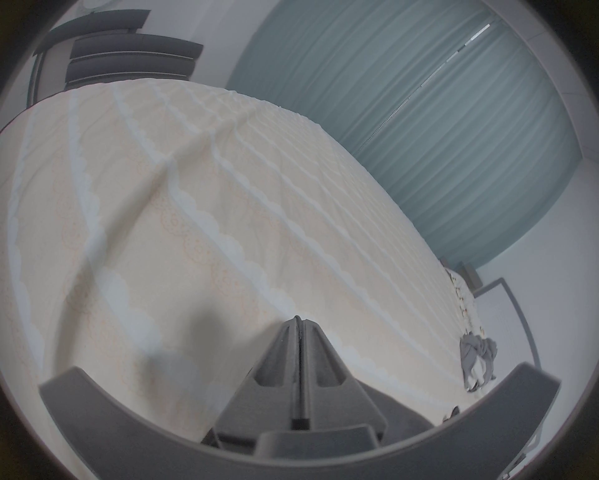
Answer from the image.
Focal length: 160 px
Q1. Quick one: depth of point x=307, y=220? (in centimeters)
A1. 20.3 cm, roughly.

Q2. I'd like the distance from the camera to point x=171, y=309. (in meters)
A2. About 0.073 m from the camera.

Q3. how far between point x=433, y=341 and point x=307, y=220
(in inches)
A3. Roughly 14.6 in in a straight line.

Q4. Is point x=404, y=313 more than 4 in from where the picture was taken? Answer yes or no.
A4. Yes

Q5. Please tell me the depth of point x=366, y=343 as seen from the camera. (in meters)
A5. The depth is 0.144 m.

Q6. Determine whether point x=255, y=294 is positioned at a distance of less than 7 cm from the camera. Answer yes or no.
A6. No

